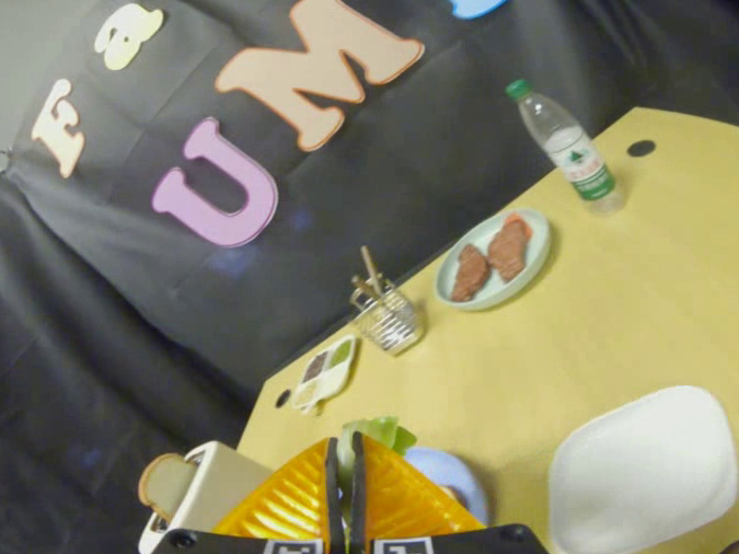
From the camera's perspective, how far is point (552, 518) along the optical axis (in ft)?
0.602

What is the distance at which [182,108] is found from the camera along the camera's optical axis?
27.50 inches

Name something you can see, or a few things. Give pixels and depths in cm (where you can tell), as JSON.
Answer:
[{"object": "pale blue plate", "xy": [461, 484], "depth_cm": 25.9}, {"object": "small divided dish", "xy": [325, 373], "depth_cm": 67.3}, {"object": "water bottle", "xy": [568, 149]}, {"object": "leafy greens", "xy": [383, 433]}, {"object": "yellow table", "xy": [693, 300]}, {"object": "white tray", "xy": [644, 470]}]

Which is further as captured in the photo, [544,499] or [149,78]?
[149,78]

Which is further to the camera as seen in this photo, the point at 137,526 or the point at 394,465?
the point at 137,526

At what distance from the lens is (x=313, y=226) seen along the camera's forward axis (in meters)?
0.843

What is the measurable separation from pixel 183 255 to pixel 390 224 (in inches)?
22.27

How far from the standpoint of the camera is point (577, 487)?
196mm

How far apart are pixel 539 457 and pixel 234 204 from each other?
0.846 metres

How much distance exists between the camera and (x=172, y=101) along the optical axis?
687 millimetres

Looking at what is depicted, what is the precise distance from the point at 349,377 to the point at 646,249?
0.538 metres

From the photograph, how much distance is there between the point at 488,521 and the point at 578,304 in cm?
28.2

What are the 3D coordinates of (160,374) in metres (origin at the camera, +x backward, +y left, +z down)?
(-0.870, 0.600, 0.313)

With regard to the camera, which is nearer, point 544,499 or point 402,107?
point 544,499

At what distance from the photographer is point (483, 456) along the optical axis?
30.1 cm

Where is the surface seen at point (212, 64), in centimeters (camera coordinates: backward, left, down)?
(-63.8, 35.2, -58.2)

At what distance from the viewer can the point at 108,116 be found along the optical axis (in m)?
0.697

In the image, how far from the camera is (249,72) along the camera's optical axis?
65.2cm
